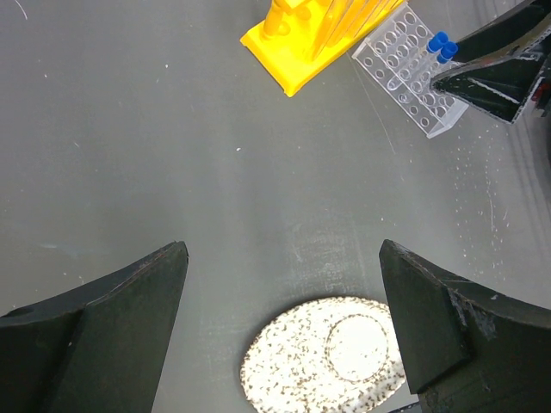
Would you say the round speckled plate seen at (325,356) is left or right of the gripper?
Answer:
right
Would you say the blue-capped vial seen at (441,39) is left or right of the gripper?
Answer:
right
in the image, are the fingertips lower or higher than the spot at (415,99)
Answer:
lower
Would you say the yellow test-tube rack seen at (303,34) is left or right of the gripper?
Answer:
right
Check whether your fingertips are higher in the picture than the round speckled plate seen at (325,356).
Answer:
yes
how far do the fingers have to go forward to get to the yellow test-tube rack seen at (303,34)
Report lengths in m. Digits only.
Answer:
0.285
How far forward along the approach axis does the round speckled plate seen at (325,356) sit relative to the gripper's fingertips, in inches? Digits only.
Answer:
0.6
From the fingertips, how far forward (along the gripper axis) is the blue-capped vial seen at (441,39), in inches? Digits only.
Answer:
9.2
